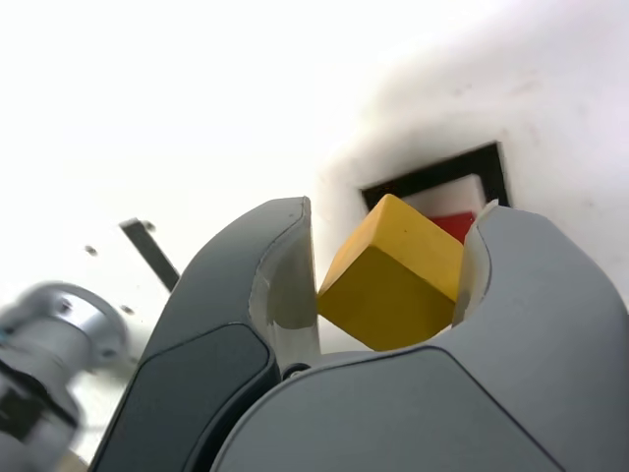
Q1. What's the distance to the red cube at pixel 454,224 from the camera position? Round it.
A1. 27 cm.

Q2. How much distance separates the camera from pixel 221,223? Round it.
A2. 30 cm.

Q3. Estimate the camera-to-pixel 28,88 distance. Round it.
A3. 26 cm.

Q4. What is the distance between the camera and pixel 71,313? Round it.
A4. 34 cm.

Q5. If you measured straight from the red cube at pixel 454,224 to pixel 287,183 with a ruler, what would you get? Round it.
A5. 12 cm.

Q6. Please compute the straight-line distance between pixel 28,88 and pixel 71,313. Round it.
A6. 19 cm.

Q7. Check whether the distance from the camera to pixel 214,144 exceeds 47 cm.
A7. No.

